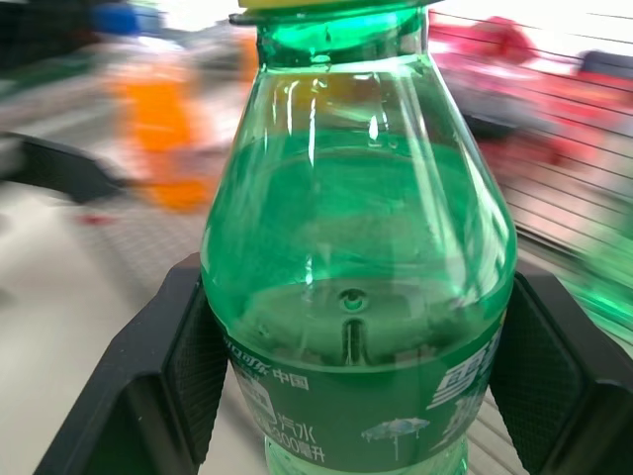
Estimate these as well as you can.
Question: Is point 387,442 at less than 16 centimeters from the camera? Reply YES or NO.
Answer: YES

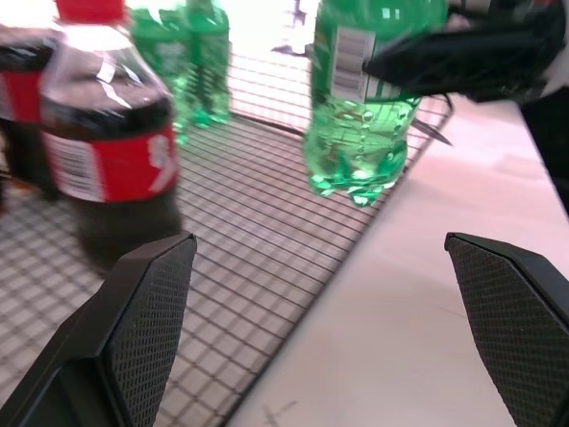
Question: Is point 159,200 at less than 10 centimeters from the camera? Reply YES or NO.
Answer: NO

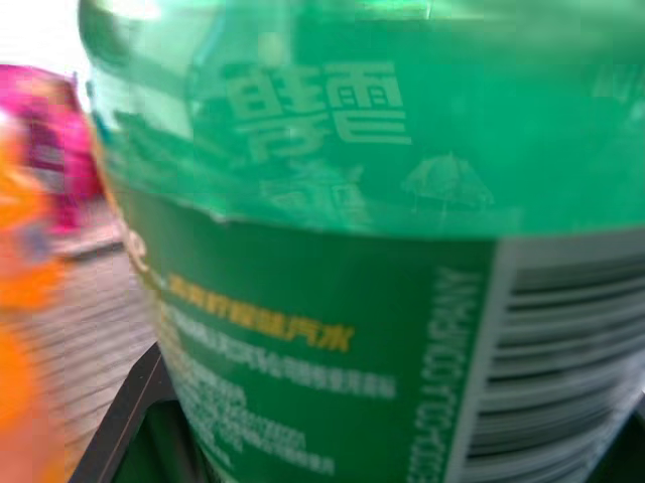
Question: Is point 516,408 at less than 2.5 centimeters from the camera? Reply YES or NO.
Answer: NO

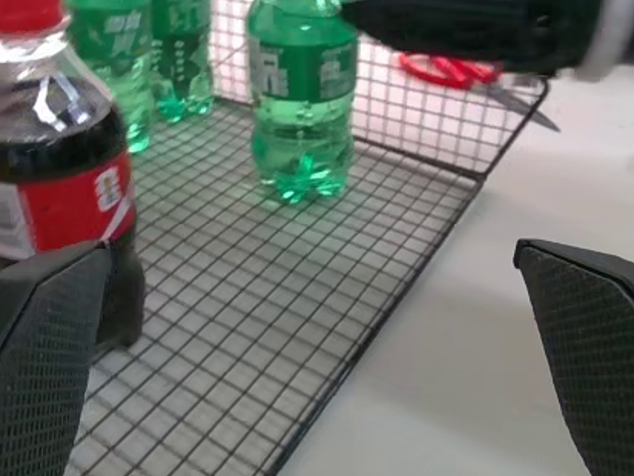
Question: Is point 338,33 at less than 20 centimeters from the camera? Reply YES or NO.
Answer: NO

